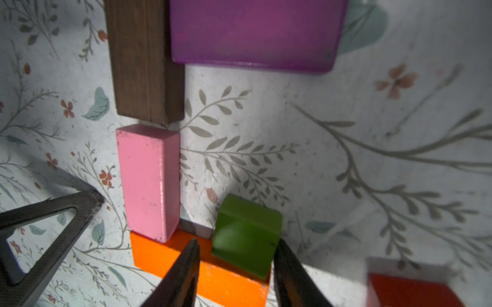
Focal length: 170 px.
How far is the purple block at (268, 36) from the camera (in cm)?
5.9
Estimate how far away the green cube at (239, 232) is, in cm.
8.0
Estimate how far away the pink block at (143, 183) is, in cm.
9.2
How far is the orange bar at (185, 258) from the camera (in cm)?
10.0
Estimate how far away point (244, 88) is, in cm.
7.7
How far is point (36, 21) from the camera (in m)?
0.102
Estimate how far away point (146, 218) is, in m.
0.100
